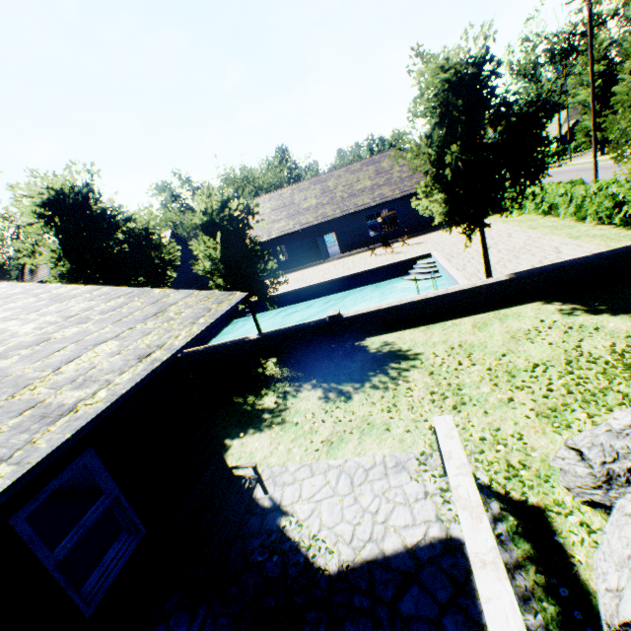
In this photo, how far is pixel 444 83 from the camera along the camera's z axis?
8.80 m

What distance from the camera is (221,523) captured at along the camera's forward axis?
4984 mm

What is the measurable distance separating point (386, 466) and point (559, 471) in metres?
2.50

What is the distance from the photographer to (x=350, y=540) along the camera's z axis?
15.0 ft

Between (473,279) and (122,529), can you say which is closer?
(122,529)

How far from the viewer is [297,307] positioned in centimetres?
2253

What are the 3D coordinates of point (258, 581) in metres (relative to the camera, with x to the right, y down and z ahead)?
(-0.80, 3.76, 4.46)

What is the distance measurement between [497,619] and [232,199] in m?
12.6

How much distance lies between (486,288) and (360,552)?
8607 mm

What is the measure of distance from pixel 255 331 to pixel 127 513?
19.5 meters

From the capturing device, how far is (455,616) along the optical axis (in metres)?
3.46

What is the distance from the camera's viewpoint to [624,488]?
3826 mm

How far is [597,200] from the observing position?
14070 millimetres

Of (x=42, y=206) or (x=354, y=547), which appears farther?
(x=42, y=206)

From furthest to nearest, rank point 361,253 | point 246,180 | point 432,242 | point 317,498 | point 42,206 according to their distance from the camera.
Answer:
point 246,180
point 361,253
point 432,242
point 42,206
point 317,498

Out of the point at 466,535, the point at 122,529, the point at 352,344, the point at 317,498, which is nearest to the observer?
the point at 466,535

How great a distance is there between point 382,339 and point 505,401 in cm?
461

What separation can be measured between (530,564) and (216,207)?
12.2 m

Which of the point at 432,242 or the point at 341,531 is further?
the point at 432,242

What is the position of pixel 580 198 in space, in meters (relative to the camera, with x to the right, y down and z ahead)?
(12.69, -5.60, 15.12)

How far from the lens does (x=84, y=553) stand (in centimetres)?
590

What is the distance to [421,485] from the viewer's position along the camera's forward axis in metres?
5.05

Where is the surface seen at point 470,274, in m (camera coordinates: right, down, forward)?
(6.72, -1.77, 13.65)
